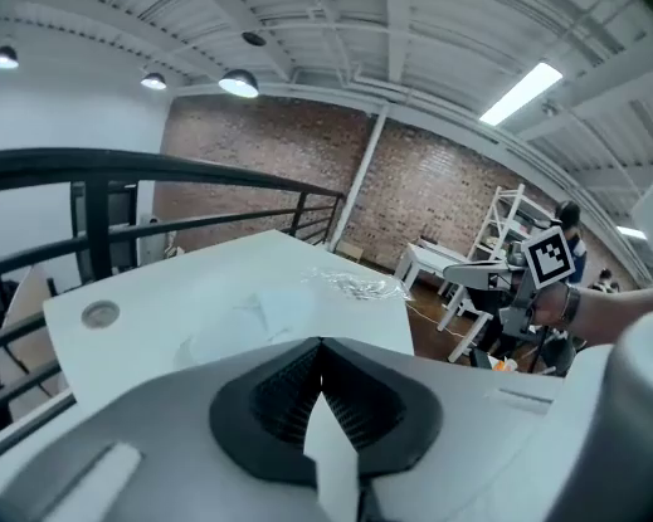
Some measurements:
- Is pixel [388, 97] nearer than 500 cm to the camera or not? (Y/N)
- Y
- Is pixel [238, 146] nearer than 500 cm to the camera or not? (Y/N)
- Y
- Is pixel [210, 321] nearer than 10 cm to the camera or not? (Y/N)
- N
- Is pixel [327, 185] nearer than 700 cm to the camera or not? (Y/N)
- Y
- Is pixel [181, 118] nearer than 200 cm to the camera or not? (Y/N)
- N
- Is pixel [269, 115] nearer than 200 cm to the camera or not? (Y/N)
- N
